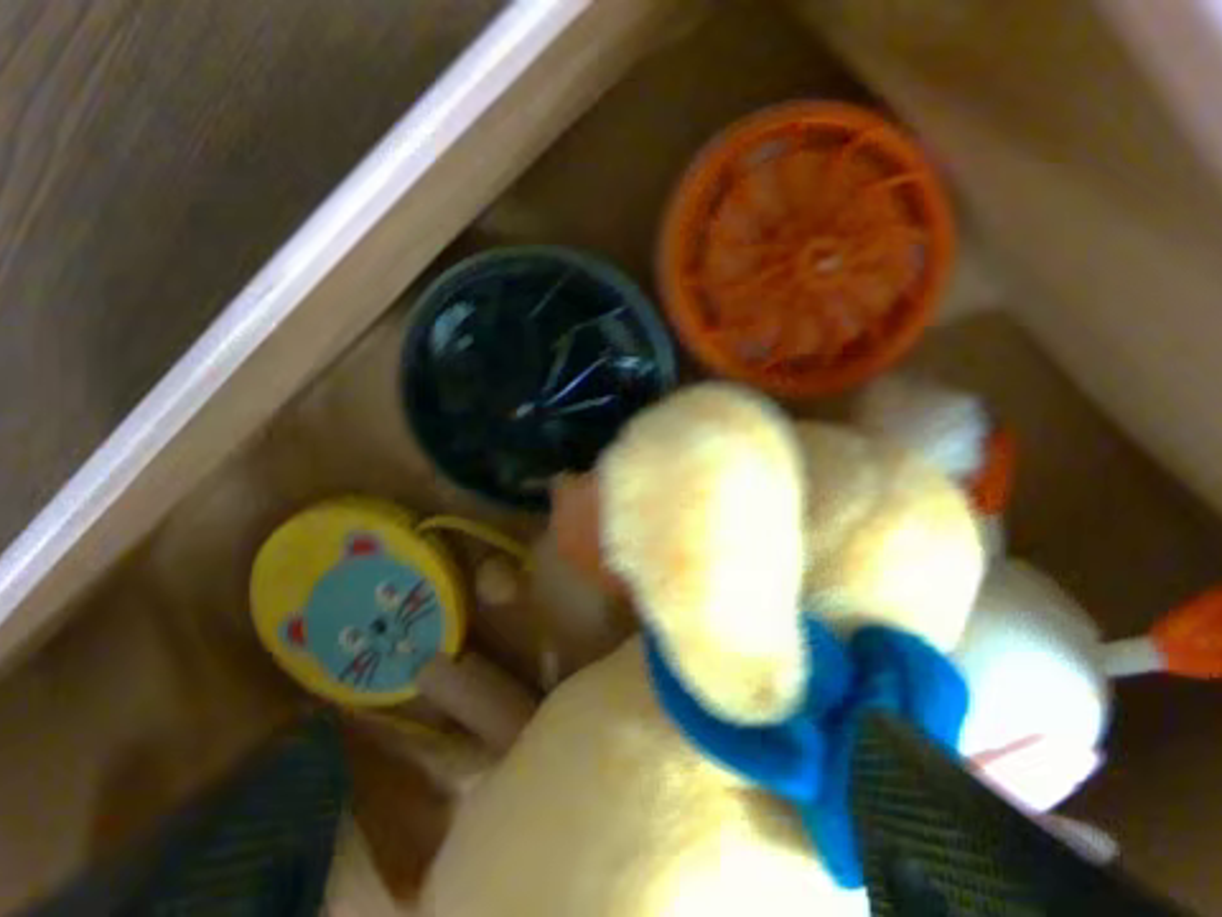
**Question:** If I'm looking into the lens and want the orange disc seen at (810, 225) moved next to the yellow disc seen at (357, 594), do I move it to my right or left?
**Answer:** right

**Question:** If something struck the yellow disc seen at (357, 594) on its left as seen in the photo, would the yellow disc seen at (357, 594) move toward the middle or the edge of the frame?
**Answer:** the middle

